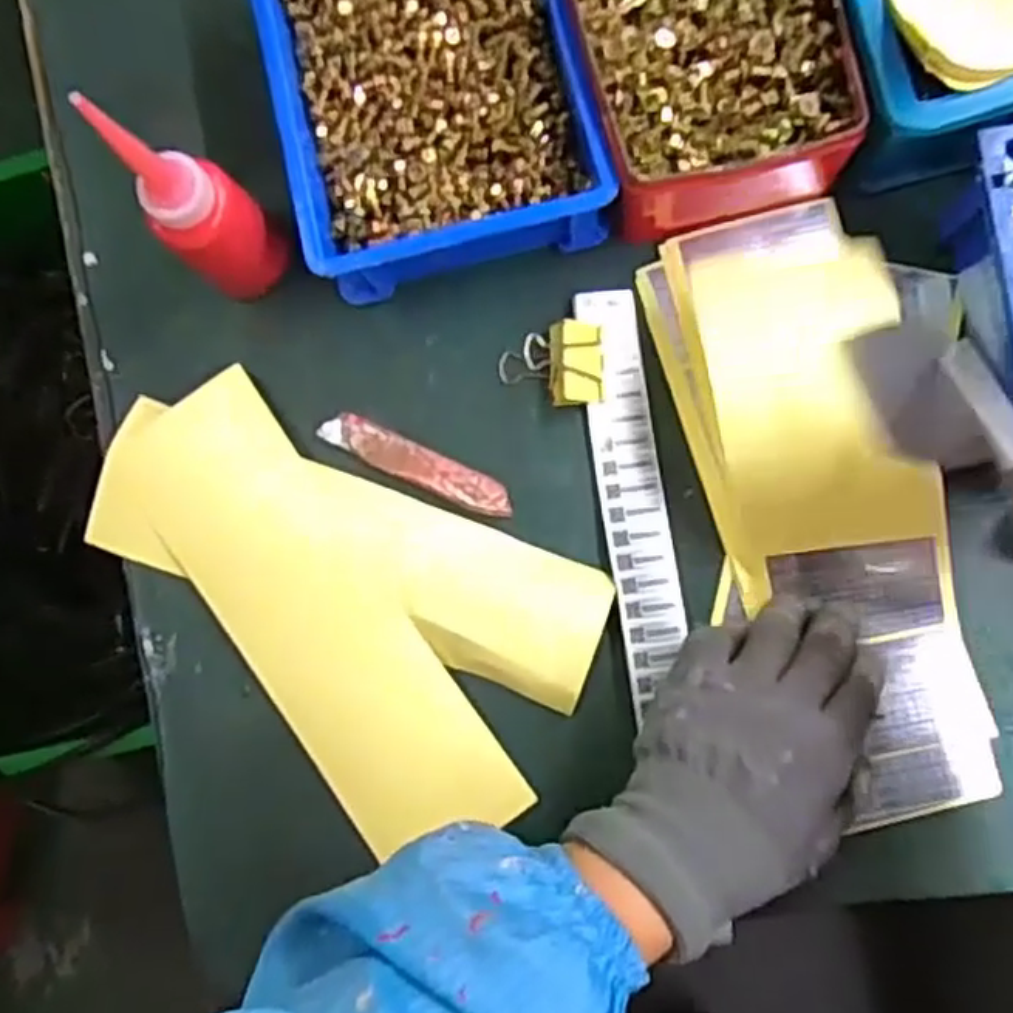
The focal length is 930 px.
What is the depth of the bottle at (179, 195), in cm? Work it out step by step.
Endpoints: (68, 96), (280, 282)
Real span: about 12.7 cm
Span in the image = sqrt((280 - 68)^2 + (282 - 96)^2) = 282 px
Distance from the camera = focal length * real span / span in the image = 930 * 12.7 / 282 = 41.9 cm
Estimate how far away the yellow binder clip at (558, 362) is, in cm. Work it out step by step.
Endpoints: (497, 364), (604, 364)
Real span: about 5.2 cm
Span in the image = 604 - 497 = 107 px
Distance from the camera = focal length * real span / span in the image = 930 * 5.2 / 107 = 45.2 cm
